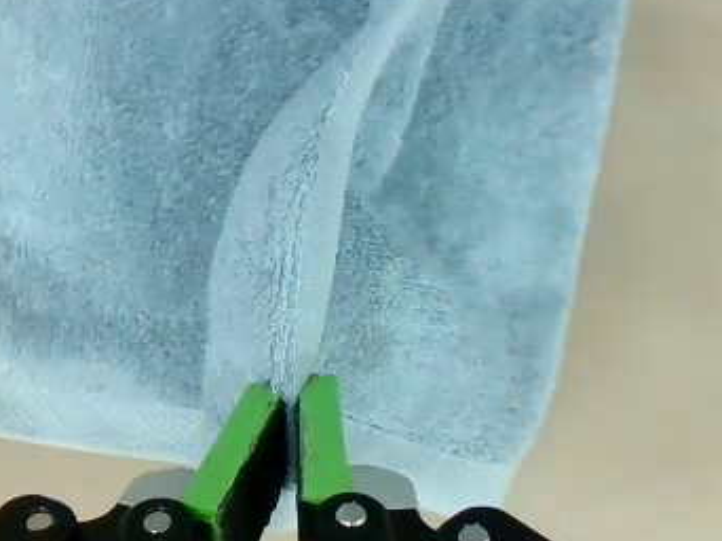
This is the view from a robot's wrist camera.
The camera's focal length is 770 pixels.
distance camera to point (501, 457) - 24cm
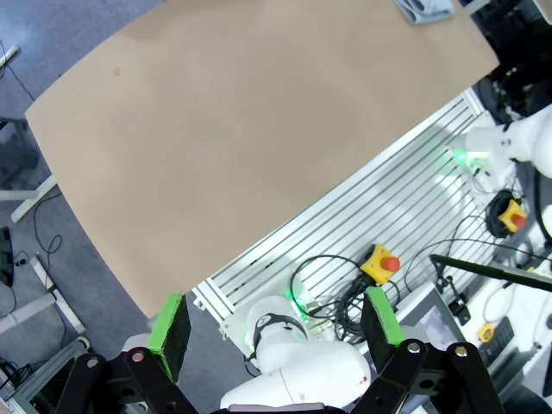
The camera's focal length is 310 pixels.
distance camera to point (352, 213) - 81cm
